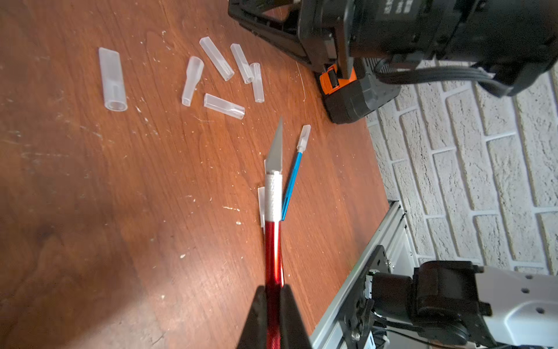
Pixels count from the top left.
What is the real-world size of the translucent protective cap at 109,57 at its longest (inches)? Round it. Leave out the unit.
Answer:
2
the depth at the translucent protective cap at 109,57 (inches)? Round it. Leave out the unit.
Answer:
6
